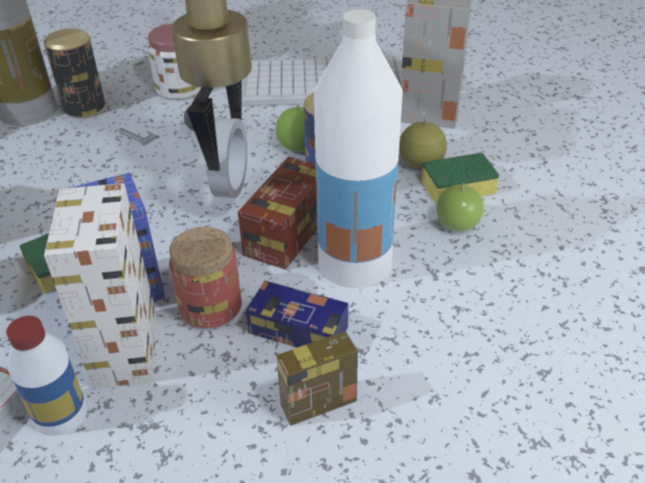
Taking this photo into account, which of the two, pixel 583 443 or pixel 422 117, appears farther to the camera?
pixel 422 117

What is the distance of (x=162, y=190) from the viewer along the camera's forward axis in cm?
99.3

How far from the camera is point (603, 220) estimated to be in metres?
0.931

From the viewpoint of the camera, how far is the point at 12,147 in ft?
3.538

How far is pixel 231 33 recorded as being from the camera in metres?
0.768

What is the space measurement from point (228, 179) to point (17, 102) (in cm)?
43.5

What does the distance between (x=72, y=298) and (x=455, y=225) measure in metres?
0.461

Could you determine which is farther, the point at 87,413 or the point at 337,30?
the point at 337,30

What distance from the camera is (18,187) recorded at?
3.295ft

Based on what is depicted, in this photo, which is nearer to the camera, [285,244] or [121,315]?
[121,315]

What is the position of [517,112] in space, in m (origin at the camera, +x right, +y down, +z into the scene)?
(0.302, -0.201, 1.130)

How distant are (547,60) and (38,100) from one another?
839mm

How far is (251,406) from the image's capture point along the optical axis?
0.723 m

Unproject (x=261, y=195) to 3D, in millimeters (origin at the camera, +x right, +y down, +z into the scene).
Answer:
(-72, -55, 866)

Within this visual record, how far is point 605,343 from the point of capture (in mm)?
777

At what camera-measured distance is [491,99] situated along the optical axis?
1.161m

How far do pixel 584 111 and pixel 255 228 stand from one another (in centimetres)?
58.9

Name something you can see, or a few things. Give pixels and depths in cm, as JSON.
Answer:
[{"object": "jar", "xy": [205, 277], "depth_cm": 75.0}, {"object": "sponge", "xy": [460, 173], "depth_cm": 95.7}]
